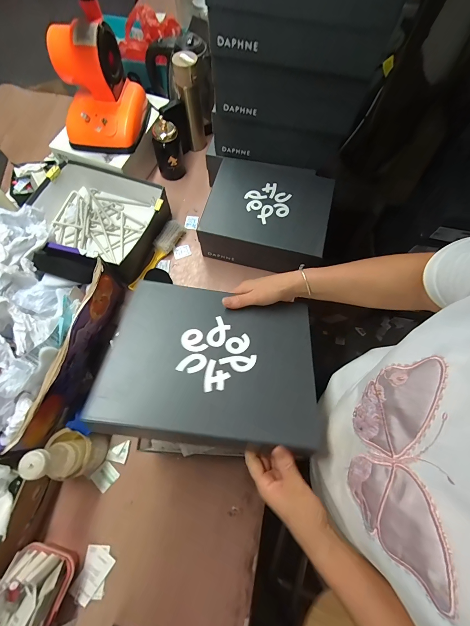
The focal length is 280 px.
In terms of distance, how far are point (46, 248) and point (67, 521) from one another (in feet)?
1.805

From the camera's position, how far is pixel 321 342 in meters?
1.374

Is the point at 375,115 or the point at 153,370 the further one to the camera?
the point at 375,115

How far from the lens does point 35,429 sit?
526mm

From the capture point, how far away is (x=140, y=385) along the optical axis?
374 millimetres

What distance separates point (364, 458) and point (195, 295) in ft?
1.083

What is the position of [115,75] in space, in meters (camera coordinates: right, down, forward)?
(-0.293, -0.583, 0.692)

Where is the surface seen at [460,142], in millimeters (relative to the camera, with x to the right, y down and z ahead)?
(683, -518, 857)

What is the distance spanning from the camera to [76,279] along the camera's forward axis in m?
0.590

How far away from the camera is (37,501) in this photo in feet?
1.728

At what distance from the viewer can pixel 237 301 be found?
461 mm

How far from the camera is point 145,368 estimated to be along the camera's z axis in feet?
1.271

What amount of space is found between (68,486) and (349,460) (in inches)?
21.45

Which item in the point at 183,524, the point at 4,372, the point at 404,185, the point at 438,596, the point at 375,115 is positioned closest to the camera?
the point at 438,596

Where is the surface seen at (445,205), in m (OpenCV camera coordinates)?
(0.796, -0.405, 1.069)

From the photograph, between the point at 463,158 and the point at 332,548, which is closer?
the point at 332,548

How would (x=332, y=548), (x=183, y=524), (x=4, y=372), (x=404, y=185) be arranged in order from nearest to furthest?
(x=332, y=548)
(x=4, y=372)
(x=183, y=524)
(x=404, y=185)

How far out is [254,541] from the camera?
0.543 meters

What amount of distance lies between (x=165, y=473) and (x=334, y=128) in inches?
32.52

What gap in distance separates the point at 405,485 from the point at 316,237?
1.687 ft

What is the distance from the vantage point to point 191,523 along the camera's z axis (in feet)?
1.839

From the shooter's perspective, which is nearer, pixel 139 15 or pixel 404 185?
pixel 139 15

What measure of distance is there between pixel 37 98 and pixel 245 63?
0.906 metres
